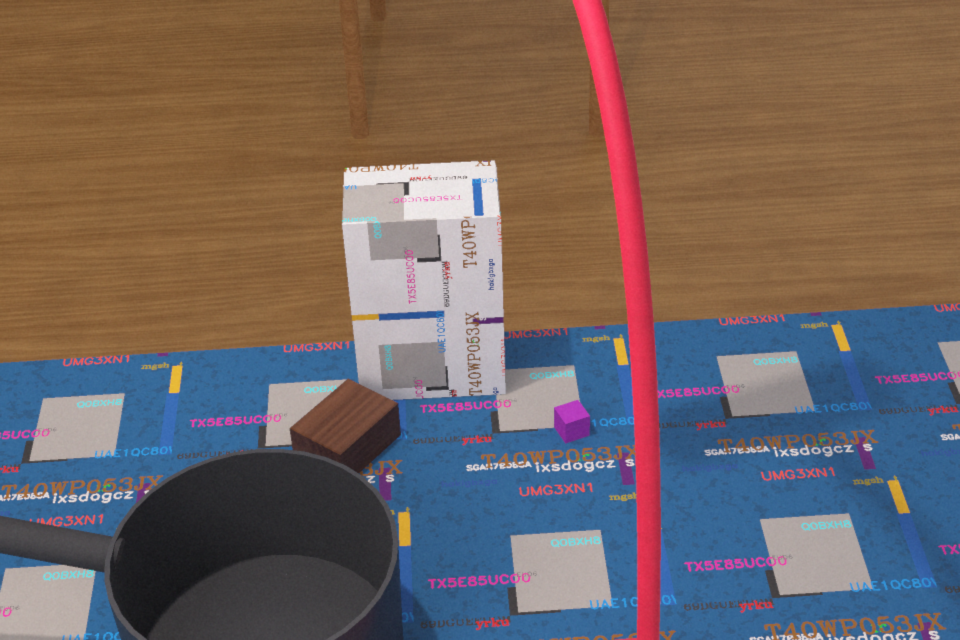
distance camera point (586, 150)
Report lengths in m. Just the number.
2.53
distance camera the block seen at (571, 421)
Report lengths in m. Just the number.
1.12
distance camera the box seen at (426, 278)
Report lengths in m. Just the number.
1.10
distance camera point (179, 7)
Report lengths in m. Just the number.
2.93
